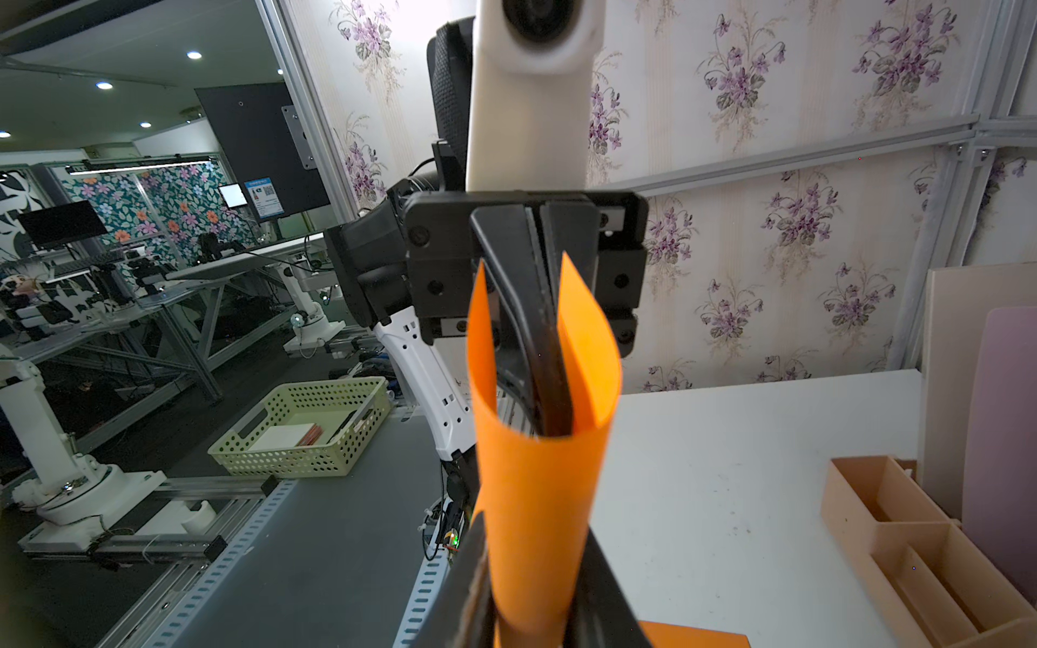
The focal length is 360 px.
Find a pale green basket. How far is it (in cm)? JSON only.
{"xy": [322, 401], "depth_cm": 88.6}
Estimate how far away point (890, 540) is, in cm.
37.2
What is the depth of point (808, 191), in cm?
62.4
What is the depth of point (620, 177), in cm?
64.6
